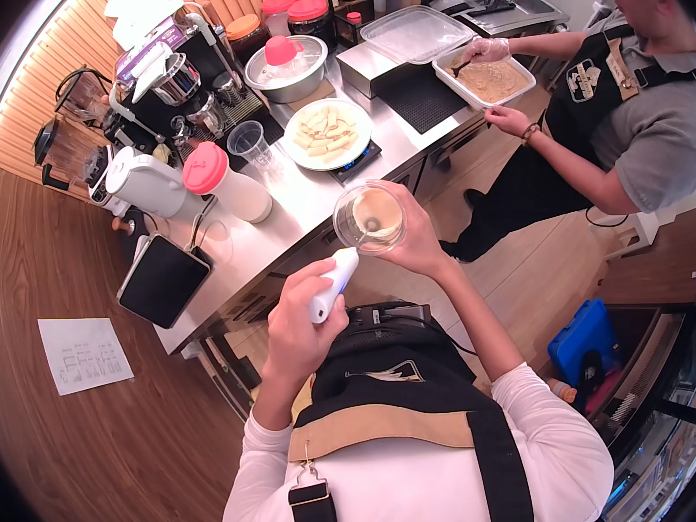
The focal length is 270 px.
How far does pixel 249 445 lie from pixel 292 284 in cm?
28.5

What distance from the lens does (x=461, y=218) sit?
1334 mm

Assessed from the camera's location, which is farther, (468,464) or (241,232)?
(241,232)

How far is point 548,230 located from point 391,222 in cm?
137.9

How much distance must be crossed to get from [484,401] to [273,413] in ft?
0.805

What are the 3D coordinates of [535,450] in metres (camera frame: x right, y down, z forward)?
(0.160, 0.166, 0.144)

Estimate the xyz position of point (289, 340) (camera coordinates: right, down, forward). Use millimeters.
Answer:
(-52, 70, 225)

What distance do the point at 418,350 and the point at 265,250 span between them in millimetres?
465

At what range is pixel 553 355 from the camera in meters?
0.980

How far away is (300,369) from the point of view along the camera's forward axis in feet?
0.847

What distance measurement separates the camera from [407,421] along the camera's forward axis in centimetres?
19.7

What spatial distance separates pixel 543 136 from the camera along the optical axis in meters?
0.435

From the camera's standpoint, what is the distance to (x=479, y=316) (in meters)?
0.336

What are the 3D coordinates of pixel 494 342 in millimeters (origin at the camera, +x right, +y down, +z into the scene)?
(205, 116, 325)

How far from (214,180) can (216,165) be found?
0.026m

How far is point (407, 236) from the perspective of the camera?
1.096 ft

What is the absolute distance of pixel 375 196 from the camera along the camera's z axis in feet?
1.287

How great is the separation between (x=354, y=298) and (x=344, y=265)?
1.095 metres

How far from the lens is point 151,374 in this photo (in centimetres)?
62.1
